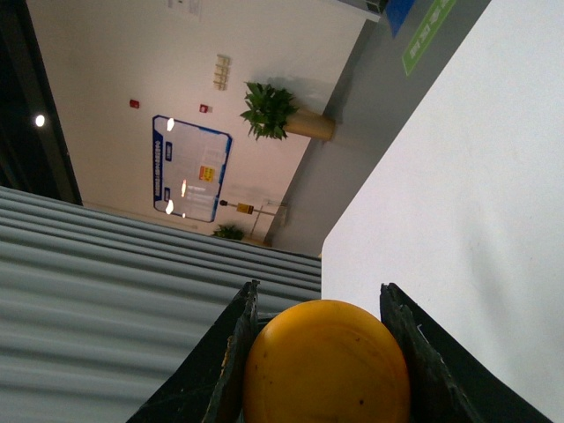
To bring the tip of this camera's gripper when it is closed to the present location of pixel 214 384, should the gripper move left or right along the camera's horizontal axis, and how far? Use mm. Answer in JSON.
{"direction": "left", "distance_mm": 20}

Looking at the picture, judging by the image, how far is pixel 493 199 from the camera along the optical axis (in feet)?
1.104

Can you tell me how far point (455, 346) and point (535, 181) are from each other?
287 mm

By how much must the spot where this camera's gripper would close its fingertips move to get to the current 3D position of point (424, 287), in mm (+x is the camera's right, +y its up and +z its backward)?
(159, -62, -311)

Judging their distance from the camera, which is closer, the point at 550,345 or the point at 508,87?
the point at 550,345

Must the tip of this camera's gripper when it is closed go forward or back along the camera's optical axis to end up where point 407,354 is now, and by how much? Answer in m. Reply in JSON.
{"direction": "back", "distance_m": 0.020}

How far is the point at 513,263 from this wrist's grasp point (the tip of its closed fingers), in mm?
274

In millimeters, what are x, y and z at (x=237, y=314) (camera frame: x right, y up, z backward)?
(-11, -23, -83)

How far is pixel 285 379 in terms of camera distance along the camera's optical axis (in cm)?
7.2

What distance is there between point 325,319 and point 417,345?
2.1 centimetres

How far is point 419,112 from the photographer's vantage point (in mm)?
516

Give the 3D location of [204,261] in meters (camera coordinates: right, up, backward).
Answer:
(-0.325, -0.189, -1.457)

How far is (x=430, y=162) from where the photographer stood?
1.502 feet

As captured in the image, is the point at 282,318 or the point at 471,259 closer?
the point at 282,318

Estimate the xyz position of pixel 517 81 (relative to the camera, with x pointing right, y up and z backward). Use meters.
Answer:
(0.229, 0.131, -0.337)

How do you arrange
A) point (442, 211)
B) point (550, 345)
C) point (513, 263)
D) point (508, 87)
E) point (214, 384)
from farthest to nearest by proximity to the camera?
1. point (442, 211)
2. point (508, 87)
3. point (513, 263)
4. point (550, 345)
5. point (214, 384)

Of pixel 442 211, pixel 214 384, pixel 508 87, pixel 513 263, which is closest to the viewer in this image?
pixel 214 384

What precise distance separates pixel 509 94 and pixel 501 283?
0.609 ft

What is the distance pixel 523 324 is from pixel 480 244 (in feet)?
0.284

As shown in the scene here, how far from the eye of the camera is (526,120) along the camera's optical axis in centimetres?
31.6

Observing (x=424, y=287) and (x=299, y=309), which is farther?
(x=424, y=287)

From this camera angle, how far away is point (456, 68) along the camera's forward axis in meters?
0.445

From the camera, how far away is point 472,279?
339 mm

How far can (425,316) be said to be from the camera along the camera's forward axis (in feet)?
0.274

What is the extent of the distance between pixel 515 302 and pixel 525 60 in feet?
0.752

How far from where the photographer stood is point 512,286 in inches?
11.52

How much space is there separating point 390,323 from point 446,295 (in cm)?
32.3
